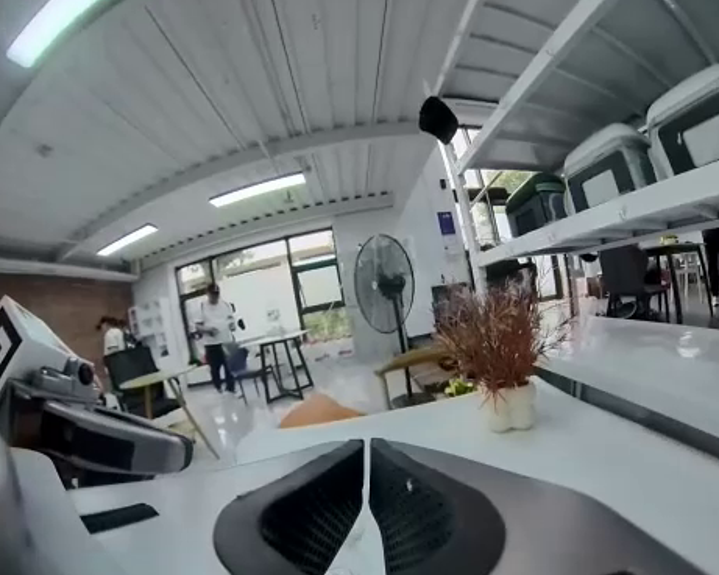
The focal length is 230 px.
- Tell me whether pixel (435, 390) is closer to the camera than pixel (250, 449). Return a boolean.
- false
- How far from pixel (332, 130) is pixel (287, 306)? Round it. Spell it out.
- three hundred five centimetres
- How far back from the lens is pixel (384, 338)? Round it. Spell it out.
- three hundred eighty-seven centimetres
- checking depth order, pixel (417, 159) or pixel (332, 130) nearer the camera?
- pixel (332, 130)
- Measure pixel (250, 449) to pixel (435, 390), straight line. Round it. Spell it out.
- one hundred eighty-nine centimetres
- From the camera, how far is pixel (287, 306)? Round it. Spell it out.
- four hundred thirty-eight centimetres
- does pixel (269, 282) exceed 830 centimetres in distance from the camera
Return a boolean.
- false
